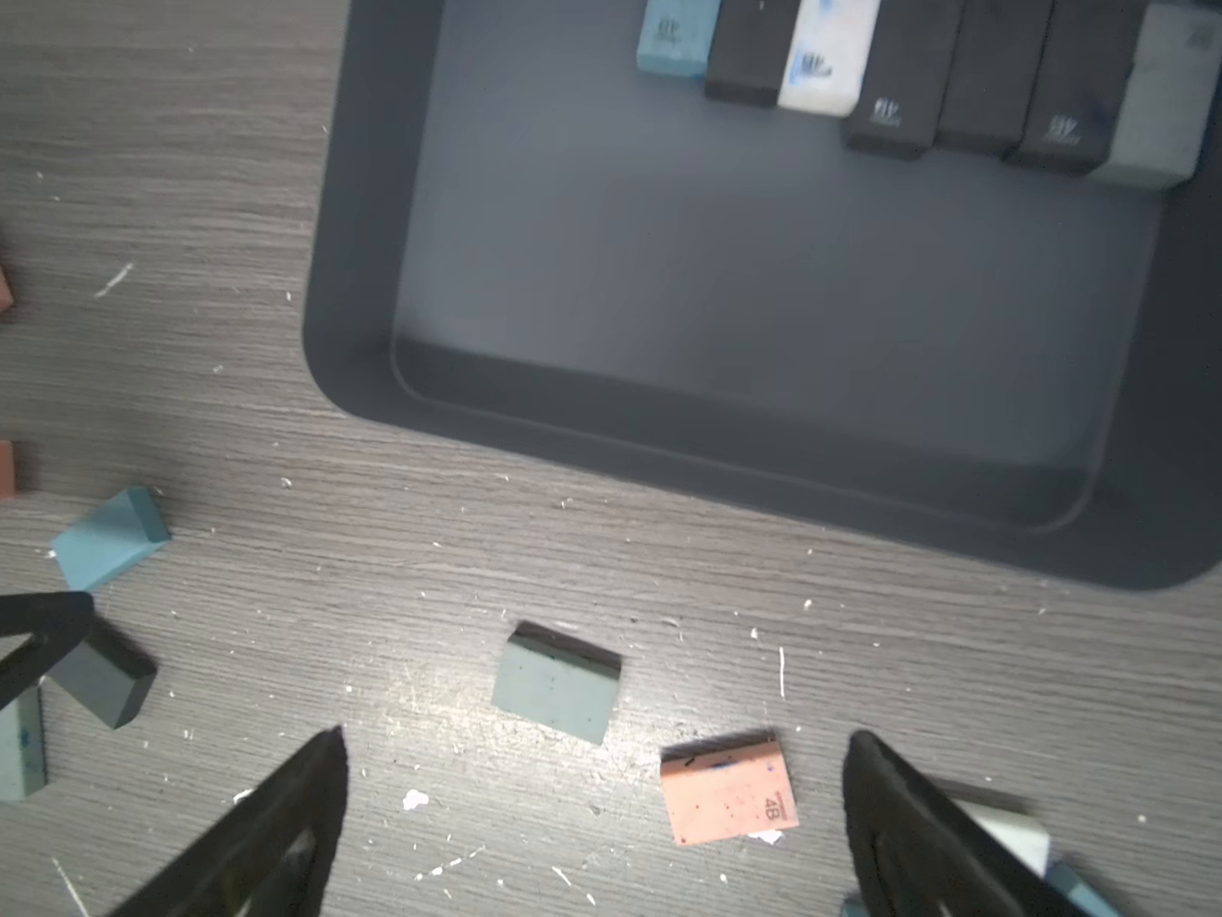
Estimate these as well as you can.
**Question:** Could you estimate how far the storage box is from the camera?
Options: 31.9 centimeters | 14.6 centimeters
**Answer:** 14.6 centimeters

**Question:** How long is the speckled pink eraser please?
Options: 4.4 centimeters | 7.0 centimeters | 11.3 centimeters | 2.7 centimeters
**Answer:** 4.4 centimeters

